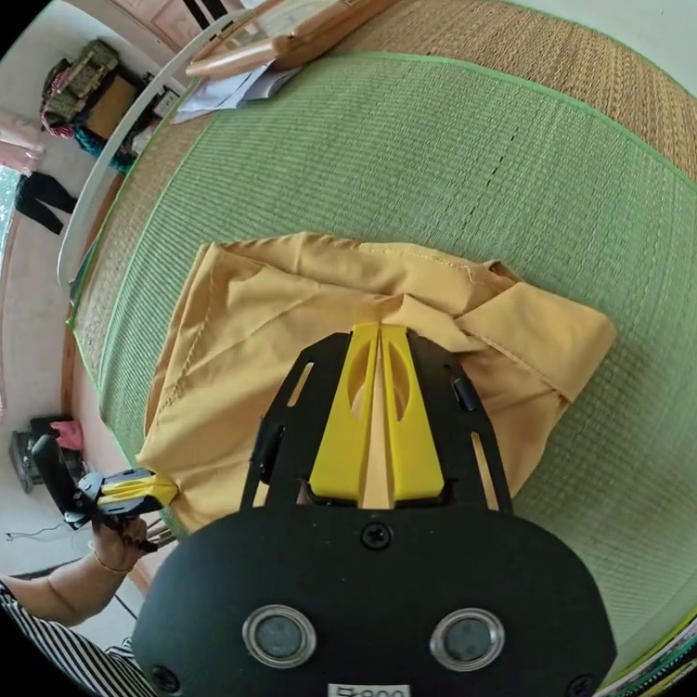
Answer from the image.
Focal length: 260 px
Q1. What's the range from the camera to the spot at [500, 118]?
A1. Roughly 20.8 centimetres.

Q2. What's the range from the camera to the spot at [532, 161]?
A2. Roughly 19.8 centimetres.

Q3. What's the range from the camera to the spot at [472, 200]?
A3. Roughly 22.9 centimetres.

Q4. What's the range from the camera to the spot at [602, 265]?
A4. Roughly 17.6 centimetres.

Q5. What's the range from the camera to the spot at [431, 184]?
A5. Roughly 24.6 centimetres.

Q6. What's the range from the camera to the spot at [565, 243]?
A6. Roughly 19.3 centimetres.

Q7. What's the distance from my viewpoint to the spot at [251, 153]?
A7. It's 35.0 centimetres away.

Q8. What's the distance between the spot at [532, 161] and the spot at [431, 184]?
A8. Around 12.7 centimetres, point to point.

